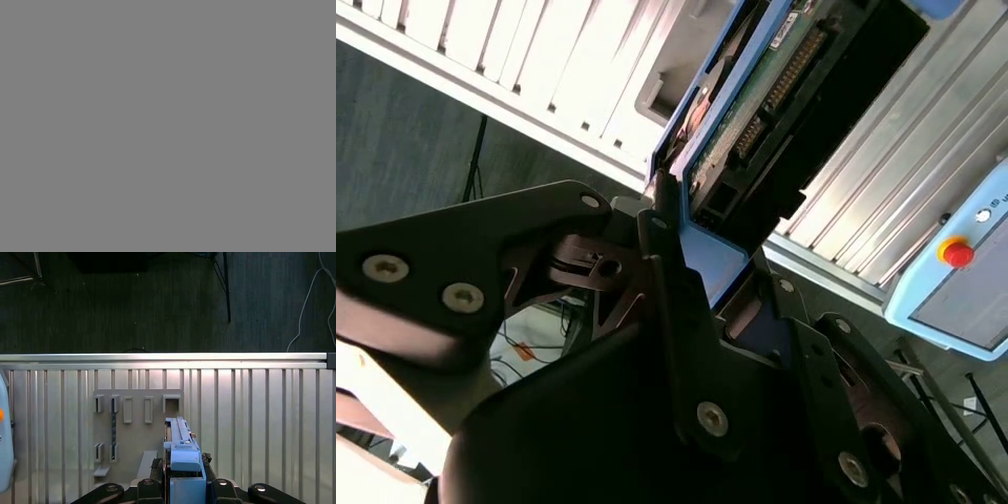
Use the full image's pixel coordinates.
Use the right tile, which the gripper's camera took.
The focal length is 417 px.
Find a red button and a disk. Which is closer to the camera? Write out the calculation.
Red button: pixel (956, 252), depth ~ 47.5 cm
Disk: pixel (756, 117), depth ~ 11.8 cm
Compare the depths: 11.8 < 47.5
Closer to the camera: disk
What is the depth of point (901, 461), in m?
0.093
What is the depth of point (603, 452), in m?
0.060
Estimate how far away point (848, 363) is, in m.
0.112
